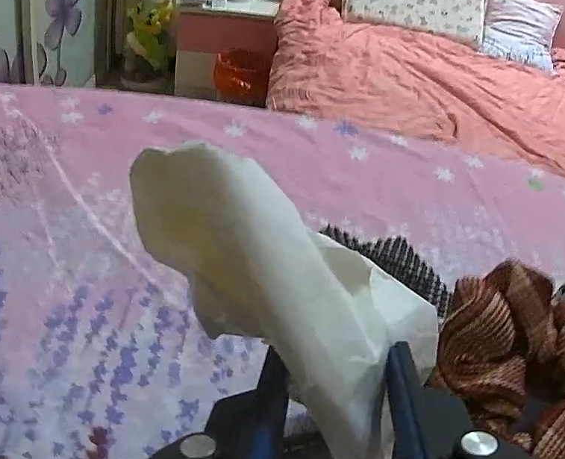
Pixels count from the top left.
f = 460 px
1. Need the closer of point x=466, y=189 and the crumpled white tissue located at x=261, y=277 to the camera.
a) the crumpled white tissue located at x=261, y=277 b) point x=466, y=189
a) the crumpled white tissue located at x=261, y=277
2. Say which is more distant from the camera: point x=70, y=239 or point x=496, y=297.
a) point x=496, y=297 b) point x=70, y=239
b) point x=70, y=239
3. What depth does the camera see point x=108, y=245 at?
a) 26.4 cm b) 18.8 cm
a) 26.4 cm
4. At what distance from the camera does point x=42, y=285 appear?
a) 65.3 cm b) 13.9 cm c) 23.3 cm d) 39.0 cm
c) 23.3 cm
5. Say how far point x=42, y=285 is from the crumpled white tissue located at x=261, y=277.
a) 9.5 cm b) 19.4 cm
b) 19.4 cm
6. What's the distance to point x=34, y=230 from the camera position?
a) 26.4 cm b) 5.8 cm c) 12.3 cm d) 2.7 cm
a) 26.4 cm
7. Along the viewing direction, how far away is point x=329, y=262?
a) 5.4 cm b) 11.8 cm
b) 11.8 cm
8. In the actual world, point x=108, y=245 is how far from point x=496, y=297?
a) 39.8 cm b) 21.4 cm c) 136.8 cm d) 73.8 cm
b) 21.4 cm
